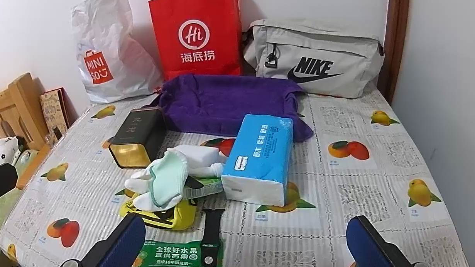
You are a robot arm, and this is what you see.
Which edge should a side-to-side scan start from, left or right, if the blue tissue pack is meant to come ahead of the yellow pouch?
(1) left
(2) right
Answer:
(2) right
To crop away whatever lies beyond the yellow pouch, on the side opposite the blue tissue pack, which edge of the image would you trim, left or right?
(1) left
(2) right
Answer:
(1) left
